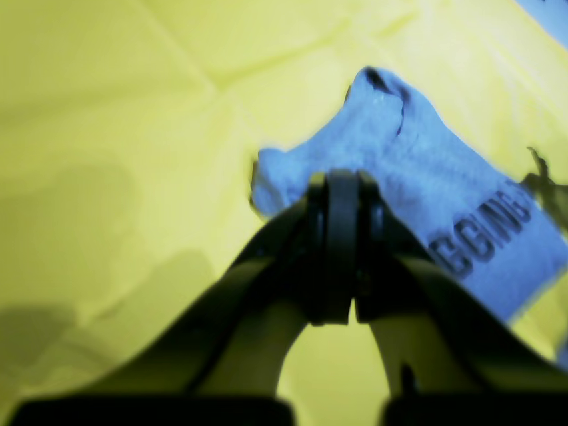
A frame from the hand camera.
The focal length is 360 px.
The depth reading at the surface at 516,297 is 30.7 cm.
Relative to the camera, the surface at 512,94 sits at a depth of 48.7 cm.
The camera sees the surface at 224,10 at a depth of 36.6 cm.
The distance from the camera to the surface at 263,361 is 7.9 cm.
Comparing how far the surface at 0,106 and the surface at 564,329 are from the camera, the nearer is the surface at 0,106.
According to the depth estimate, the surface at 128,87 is 29.3 cm from the camera.
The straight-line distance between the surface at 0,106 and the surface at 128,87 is 7.8 cm.
